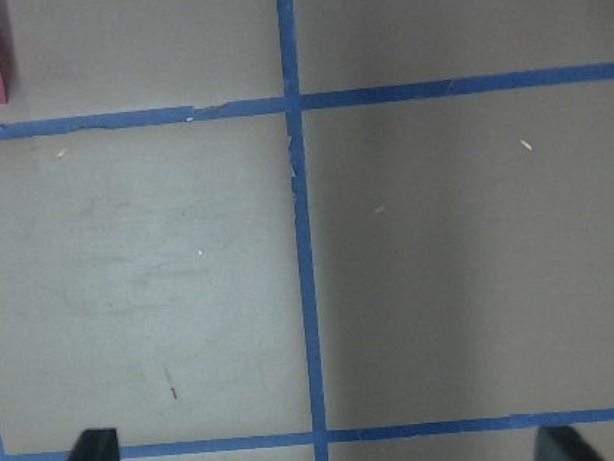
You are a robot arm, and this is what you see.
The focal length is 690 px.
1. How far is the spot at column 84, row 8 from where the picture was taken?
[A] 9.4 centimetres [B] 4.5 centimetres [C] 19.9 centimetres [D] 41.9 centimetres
[D] 41.9 centimetres
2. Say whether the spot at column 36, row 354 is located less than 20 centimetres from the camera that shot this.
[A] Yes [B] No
[B] No
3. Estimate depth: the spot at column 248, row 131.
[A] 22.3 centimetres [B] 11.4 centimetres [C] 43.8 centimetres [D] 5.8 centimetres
[C] 43.8 centimetres
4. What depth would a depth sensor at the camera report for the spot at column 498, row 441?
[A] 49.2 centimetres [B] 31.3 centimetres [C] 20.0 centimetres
[A] 49.2 centimetres
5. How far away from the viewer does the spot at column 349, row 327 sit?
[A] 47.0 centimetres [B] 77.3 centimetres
[A] 47.0 centimetres
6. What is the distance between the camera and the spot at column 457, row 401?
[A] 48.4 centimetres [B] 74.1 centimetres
[A] 48.4 centimetres
